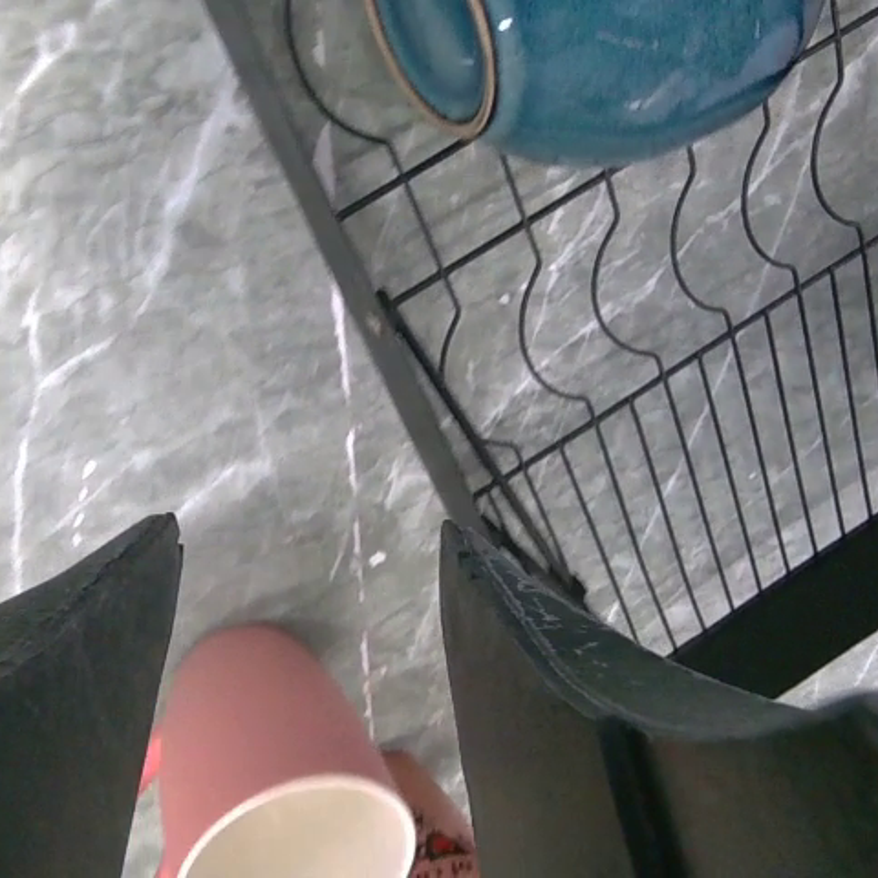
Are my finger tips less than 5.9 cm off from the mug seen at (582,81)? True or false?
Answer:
false
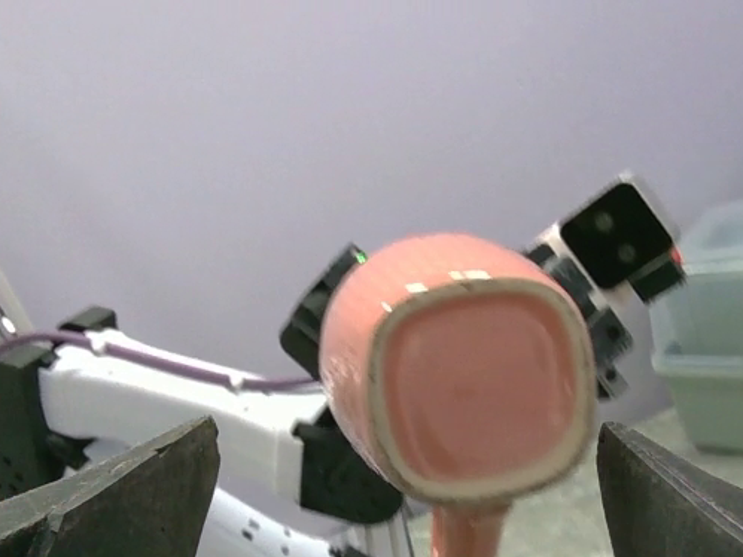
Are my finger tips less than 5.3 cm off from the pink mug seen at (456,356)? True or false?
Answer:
true
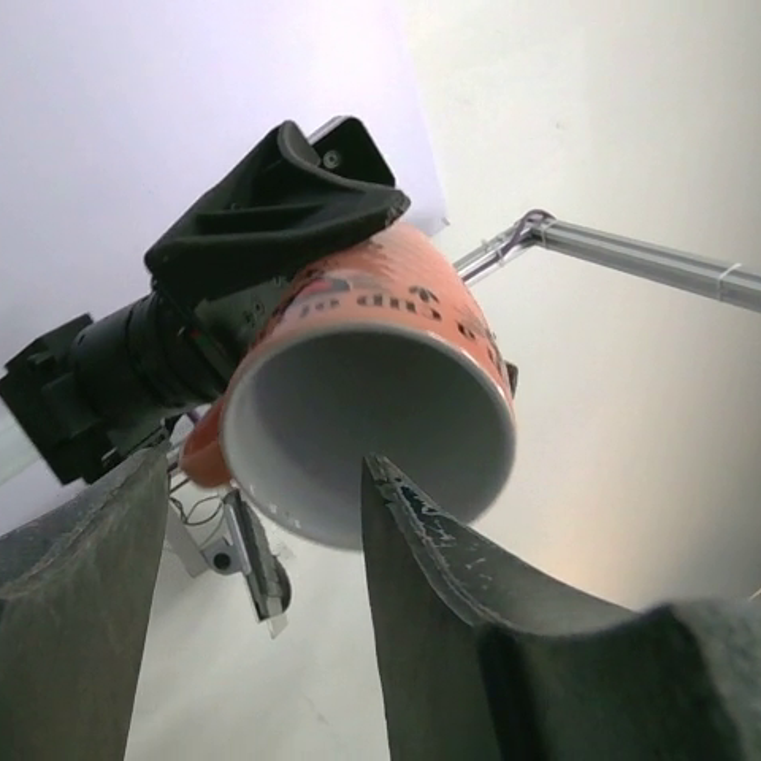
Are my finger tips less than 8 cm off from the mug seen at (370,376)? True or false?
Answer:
true
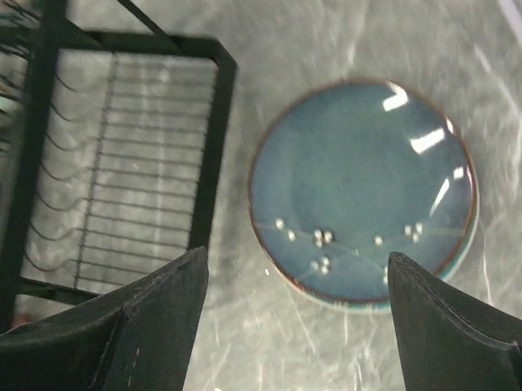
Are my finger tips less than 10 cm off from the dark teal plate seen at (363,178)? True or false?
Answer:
false
